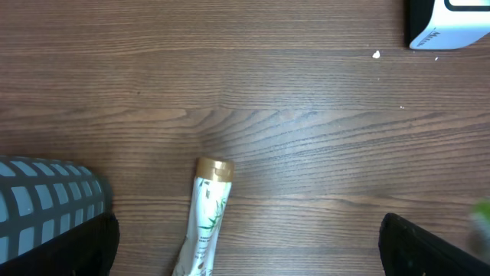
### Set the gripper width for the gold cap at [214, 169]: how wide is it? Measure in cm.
roughly 2.7cm

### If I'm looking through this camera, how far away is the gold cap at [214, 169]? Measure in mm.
roughly 303mm

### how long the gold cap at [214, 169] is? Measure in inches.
roughly 1.8in

